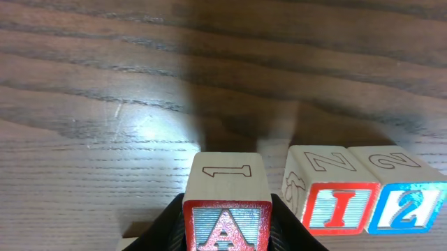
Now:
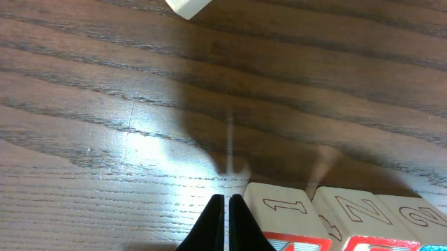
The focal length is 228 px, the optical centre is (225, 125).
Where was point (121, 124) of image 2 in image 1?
[99, 93]
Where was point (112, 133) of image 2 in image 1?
[93, 103]
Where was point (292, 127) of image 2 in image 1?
[261, 84]
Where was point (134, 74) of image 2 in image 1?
[104, 44]
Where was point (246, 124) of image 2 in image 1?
[216, 84]
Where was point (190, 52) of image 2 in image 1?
[153, 16]
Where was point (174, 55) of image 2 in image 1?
[138, 21]
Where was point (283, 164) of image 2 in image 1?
[257, 121]
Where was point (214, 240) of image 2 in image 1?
on the gripper
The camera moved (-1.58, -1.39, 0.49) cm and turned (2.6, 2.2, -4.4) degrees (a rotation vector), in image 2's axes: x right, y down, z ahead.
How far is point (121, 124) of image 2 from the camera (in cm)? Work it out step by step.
Match in image 1: (99, 93)
Lens distortion: small
Corrected for the turn = (99, 93) rotated by (-2.6, -2.2, 4.4) degrees = (91, 93)
Parallax in y = 93 - 124 = -31 px
Pixels from centre = 93 - 125 = -32 px
Depth = (focal length × move down - pixels from centre × move ahead) / parallax = (228 × (-1.39) - (-32) × 0.49) / (-31) = (-316.92 - (-15.68)) / (-31) = -301.24 / (-31) = 9.7 cm
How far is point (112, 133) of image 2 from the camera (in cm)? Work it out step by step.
Match in image 1: (93, 103)
Lens distortion: small
Corrected for the turn = (93, 103) rotated by (-2.6, -2.2, 4.4) degrees = (83, 102)
Parallax in y = 102 - 133 = -31 px
Pixels from centre = 102 - 125 = -23 px
Depth = (focal length × move down - pixels from centre × move ahead) / parallax = (228 × (-1.39) - (-23) × 0.49) / (-31) = (-316.92 - (-11.27)) / (-31) = -305.65 / (-31) = 9.9 cm
